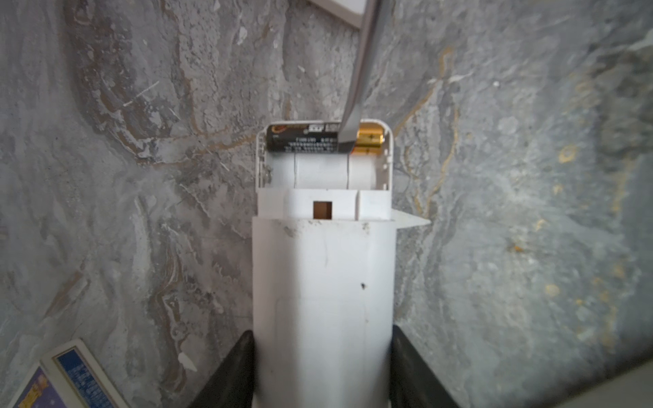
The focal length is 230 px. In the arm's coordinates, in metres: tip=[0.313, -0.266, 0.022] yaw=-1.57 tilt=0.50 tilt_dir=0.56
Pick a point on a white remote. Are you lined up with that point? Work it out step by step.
White remote: at (321, 282)
Where the gripper would land: (317, 343)
Offset right in the picture ≈ 0.004 m
Offset up in the picture ≈ 0.027 m
Picture right, in the arm's axes = (cos(yaw), sin(yaw)) = (cos(-1.57), sin(-1.57)) = (0.001, -1.000)
Picture up, in the arm's axes = (-sin(yaw), cos(yaw)) = (1.000, 0.001)
Move = offset right × picture right + offset up × picture up = 0.004 × (0.001, -1.000) + 0.027 × (1.000, 0.001) = (0.027, -0.004) m
Target = tip + move = (0.313, -0.266) + (0.027, -0.004) = (0.340, -0.270) m
Distance to move = √(0.027² + (-0.004)²) = 0.027 m
Lined up (within 0.02 m)? 0.027 ≥ 0.02, so no
